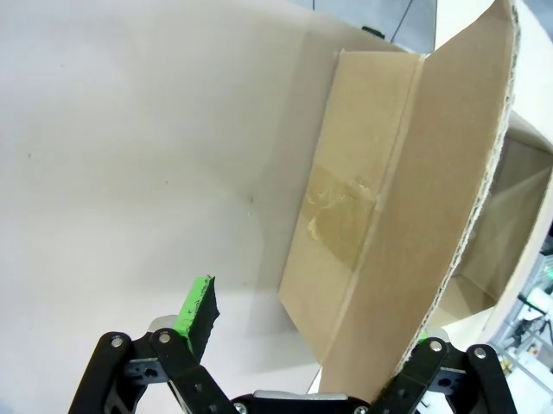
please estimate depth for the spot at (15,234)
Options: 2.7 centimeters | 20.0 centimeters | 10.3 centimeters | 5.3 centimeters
20.0 centimeters
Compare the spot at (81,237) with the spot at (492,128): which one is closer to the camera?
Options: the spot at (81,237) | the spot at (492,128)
the spot at (492,128)
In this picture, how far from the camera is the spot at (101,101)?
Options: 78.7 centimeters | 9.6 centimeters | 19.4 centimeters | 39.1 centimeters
19.4 centimeters
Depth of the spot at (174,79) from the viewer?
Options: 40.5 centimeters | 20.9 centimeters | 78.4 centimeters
20.9 centimeters
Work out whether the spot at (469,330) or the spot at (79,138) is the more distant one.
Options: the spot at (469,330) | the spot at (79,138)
the spot at (469,330)
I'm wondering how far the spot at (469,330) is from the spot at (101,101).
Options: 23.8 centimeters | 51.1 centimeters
51.1 centimeters
